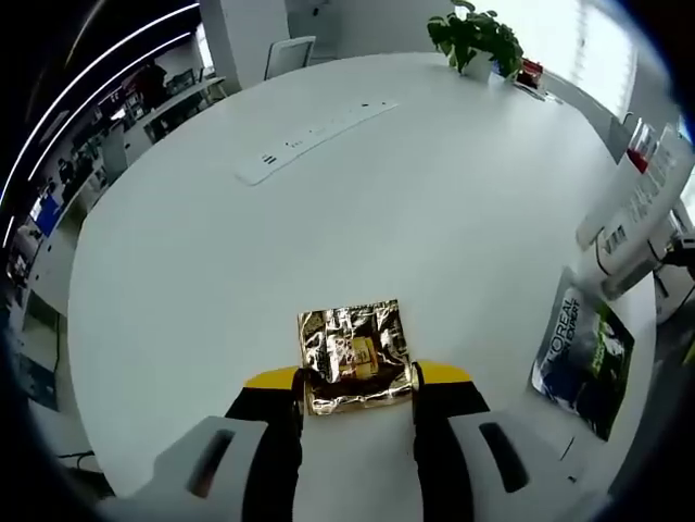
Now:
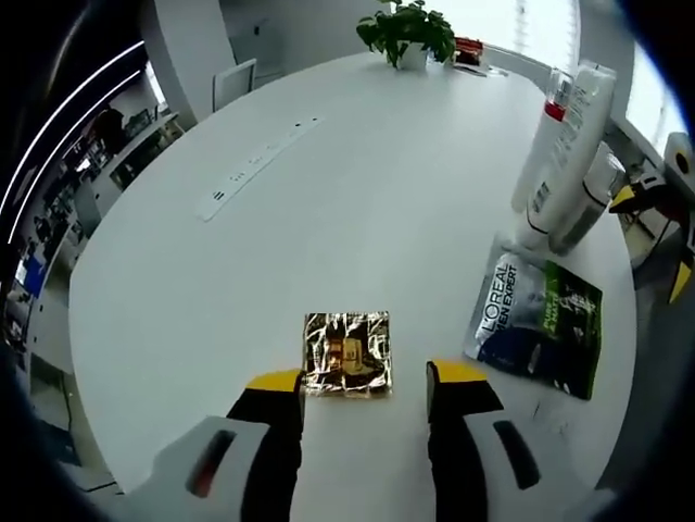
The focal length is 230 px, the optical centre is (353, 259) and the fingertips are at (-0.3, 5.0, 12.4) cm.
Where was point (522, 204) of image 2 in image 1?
[587, 241]
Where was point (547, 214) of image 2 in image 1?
[617, 258]
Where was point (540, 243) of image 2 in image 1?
[599, 283]
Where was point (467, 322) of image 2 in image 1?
[535, 352]
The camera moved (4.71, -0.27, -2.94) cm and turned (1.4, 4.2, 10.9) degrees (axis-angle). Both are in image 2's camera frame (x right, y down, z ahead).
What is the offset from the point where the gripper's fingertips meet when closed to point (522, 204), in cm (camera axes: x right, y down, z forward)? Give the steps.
Same point in image 1: (587, 241)
Lens distortion: too large to triangulate
Depth by eye ≈ 19.5 cm
Right of the camera ≈ 18.6 cm
Down from the camera ≈ -6.0 cm
Offset = (right, down, depth) − fingertips = (18.6, -6.0, 19.5) − (-0.3, 5.0, 12.4) = (18.9, -11.0, 7.1) cm
Between the fingers? no
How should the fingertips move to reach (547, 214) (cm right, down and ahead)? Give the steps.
Same point in image 1: (617, 258)
Lens distortion: too large to triangulate
Depth by eye ≈ 13.5 cm
Right of the camera ≈ 16.0 cm
Down from the camera ≈ -3.7 cm
Offset = (right, down, depth) − fingertips = (16.0, -3.7, 13.5) − (-0.3, 5.0, 12.4) = (16.3, -8.7, 1.1) cm
Between the fingers? no
